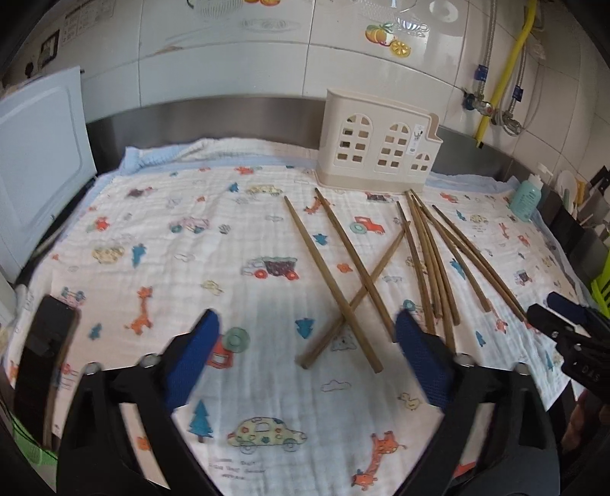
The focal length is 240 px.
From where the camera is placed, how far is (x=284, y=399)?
137 millimetres

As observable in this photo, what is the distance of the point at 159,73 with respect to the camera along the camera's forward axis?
0.932 feet

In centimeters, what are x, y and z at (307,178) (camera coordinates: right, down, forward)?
(0.0, -10.6, 35.7)

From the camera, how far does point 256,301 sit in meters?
0.19

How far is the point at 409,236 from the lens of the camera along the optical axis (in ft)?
0.89

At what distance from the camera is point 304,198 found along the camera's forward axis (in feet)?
1.04

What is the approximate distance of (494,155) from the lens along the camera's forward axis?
46.3cm

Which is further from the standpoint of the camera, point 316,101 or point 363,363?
point 316,101

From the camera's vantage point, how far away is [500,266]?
26.6 cm

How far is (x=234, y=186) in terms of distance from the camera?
0.32 metres

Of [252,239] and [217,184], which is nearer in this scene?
[252,239]

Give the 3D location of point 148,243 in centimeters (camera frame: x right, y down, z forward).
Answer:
(-18.0, -0.4, 22.1)

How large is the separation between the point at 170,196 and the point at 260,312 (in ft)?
0.74

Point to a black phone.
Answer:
(46, 336)

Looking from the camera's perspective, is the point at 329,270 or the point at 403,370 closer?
the point at 403,370

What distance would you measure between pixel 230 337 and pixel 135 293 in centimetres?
10.7

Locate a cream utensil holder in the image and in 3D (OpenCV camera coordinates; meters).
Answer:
(376, 147), at (0.097, -0.141, 0.303)

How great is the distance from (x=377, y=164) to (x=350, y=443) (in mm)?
336

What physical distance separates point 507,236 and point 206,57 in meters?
0.65

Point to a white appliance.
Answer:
(34, 160)

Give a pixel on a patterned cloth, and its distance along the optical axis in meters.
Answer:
(153, 237), 0.229 meters
